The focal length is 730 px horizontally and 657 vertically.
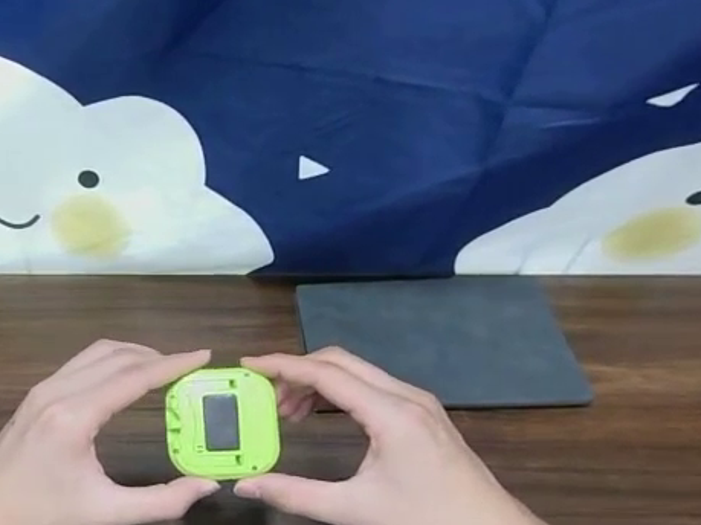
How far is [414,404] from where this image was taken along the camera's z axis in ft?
1.288

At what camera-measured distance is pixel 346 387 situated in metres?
0.396

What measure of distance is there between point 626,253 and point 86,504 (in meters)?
0.578

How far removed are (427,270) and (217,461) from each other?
39.8cm

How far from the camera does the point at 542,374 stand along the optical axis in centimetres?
65.1

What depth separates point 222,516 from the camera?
0.519 m

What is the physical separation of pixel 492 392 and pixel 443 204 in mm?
170

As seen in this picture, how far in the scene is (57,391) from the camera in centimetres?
36.1

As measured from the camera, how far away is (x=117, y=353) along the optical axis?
0.399 metres

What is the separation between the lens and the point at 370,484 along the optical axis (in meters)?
0.378

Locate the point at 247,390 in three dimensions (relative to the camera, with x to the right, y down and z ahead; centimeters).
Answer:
(-5.4, 7.8, 40.3)

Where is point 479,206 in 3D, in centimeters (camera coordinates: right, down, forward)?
(9.7, -4.7, 66.0)

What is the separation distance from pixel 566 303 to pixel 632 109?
235 mm

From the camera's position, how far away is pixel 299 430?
442 millimetres

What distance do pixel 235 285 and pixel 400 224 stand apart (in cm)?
17.2

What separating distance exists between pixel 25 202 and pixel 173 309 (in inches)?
7.08

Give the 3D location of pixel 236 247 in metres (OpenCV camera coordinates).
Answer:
(-0.100, -0.017, 0.671)

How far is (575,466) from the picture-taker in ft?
2.007
